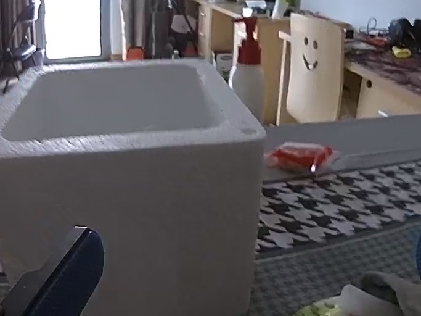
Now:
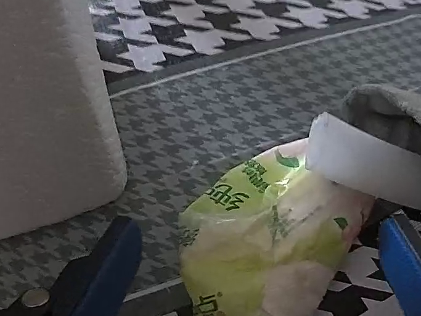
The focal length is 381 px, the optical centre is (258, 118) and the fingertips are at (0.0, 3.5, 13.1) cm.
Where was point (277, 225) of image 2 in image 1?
out of view
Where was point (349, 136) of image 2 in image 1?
[360, 295]
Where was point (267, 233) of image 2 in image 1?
out of view
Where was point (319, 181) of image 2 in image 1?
[344, 313]
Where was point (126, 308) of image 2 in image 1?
out of view
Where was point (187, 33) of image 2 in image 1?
[271, 233]
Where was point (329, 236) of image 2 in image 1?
out of view
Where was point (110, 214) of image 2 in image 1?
out of view
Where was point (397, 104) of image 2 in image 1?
[384, 281]
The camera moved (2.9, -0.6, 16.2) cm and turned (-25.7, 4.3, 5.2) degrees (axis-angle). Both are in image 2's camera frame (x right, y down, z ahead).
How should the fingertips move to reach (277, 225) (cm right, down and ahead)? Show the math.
Match in image 1: out of view, so can't triangulate
Depth by eye: about 11.4 cm
Right of the camera = (x - centre x) * depth / focal length = (277 - 258) * 11.4 / 381 = 0.6 cm
Down from the camera = (y - centre y) * depth / focal length = (225 - 118) * 11.4 / 381 = 3.2 cm
Offset = (right, down, depth) - fingertips = (0.6, 3.2, 11.4) - (0.0, 3.5, 13.1) = (0.6, -0.3, -1.7) cm
Would the fingertips close on that exact spot? yes
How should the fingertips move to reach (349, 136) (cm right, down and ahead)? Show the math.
Match in image 1: (360, 295)
Lens distortion: too large to triangulate
Depth by eye: about 12.7 cm
Right of the camera = (x - centre x) * depth / focal length = (349 - 258) * 12.7 / 381 = 3.0 cm
Down from the camera = (y - centre y) * depth / focal length = (136 - 118) * 12.7 / 381 = 0.6 cm
Offset = (right, down, depth) - fingertips = (3.0, 0.6, 12.7) - (0.0, 3.5, 13.1) = (3.0, -2.9, -0.4) cm
Would the fingertips close on that exact spot? no
